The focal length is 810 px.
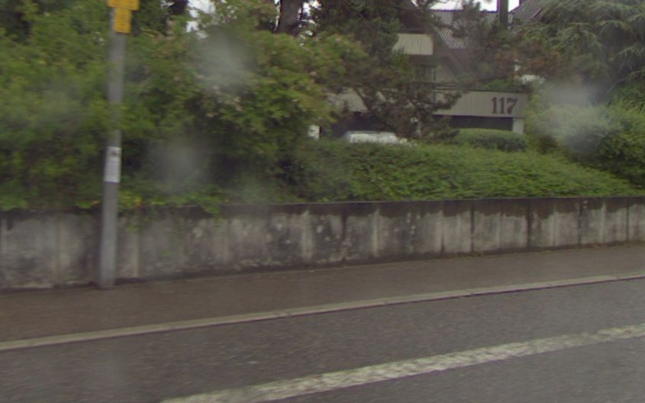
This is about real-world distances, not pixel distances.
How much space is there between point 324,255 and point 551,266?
8.58ft

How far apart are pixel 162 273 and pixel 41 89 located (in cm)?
204

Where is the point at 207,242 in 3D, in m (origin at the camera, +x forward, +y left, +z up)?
(7.89, 1.13, -0.39)

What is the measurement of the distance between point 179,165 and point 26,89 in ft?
7.72

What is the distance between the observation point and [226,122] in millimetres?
8536

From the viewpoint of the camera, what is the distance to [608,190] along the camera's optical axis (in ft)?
39.4

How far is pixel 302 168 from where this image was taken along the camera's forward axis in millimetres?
9429

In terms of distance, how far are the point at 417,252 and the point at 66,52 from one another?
15.3 ft

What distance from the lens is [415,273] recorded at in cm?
913

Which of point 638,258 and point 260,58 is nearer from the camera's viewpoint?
point 260,58

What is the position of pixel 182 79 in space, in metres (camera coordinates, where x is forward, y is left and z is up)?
(8.09, 1.43, 1.19)

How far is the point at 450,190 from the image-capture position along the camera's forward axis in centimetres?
1018

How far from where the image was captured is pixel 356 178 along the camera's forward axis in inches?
382

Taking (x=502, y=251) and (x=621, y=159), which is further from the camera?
(x=621, y=159)

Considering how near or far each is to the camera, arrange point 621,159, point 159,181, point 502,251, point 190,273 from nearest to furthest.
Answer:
point 190,273 → point 159,181 → point 502,251 → point 621,159

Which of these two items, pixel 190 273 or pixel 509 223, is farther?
pixel 509 223

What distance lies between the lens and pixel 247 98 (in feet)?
27.0

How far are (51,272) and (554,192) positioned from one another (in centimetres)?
694

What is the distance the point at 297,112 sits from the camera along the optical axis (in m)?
8.83

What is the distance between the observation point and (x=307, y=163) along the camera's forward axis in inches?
377

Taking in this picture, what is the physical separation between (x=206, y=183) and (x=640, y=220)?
685 centimetres

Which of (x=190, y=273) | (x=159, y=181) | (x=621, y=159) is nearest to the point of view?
(x=190, y=273)

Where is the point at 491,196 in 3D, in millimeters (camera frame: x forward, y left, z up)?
(10531, -2026, 81)
